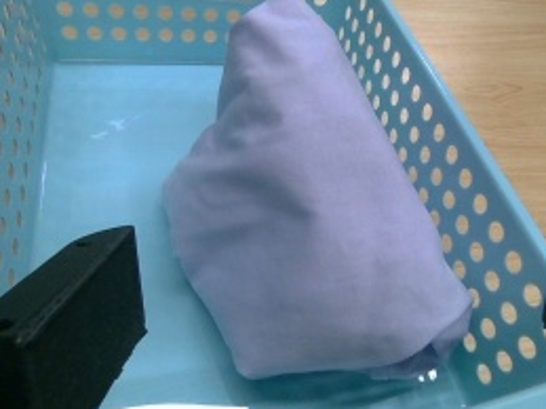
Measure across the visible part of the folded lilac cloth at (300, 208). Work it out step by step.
Real size: about 10.5 cm
Opposite edges: (184, 269), (397, 158)
Size in pixels = sqrt((397 - 184)^2 + (269 - 158)^2) = 240 px
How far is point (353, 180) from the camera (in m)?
0.171
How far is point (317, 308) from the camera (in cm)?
17.0
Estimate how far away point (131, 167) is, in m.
0.263
